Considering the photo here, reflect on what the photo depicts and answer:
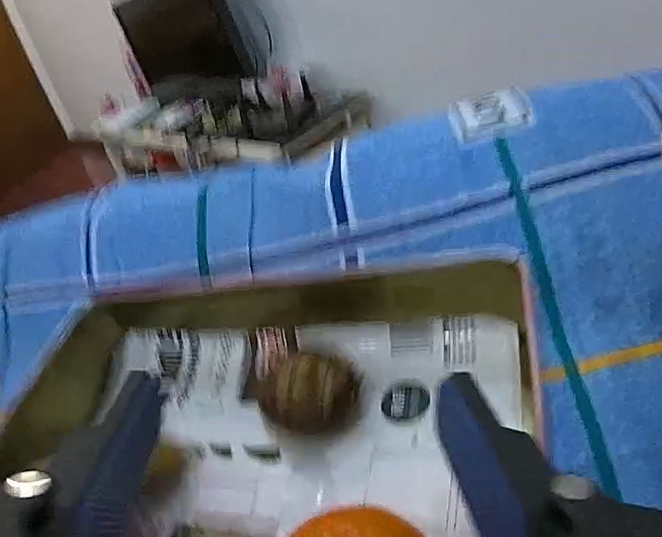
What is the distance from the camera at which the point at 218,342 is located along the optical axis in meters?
0.243

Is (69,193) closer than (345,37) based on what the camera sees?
No

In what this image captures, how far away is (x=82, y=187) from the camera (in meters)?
3.170

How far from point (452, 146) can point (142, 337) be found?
0.585 feet

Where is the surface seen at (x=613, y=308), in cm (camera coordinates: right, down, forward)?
(11.6, 1.7, 19.2)

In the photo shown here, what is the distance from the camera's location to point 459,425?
0.328 feet

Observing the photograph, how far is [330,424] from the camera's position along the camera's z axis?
0.186 m

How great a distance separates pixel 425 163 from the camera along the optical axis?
232 millimetres

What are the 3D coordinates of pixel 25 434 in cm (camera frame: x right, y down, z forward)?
(-13.1, 7.4, 19.2)

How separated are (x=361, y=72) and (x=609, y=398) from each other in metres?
1.441

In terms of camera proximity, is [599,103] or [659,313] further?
[599,103]

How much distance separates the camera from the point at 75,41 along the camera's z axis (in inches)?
110.69

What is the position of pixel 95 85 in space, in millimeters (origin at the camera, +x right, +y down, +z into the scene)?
(-1523, -1185, 3012)

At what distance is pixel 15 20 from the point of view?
3.391 m

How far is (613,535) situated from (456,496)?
0.348ft

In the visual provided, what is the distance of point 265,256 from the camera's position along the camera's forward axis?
0.245m

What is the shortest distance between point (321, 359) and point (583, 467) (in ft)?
0.344

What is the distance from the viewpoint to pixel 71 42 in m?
2.880

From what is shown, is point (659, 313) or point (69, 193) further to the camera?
point (69, 193)

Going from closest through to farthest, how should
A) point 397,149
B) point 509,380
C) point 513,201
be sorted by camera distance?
point 509,380 → point 513,201 → point 397,149

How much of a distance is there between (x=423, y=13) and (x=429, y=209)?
116.4 cm

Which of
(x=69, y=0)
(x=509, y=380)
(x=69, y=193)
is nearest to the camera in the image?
(x=509, y=380)

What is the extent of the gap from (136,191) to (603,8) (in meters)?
1.011
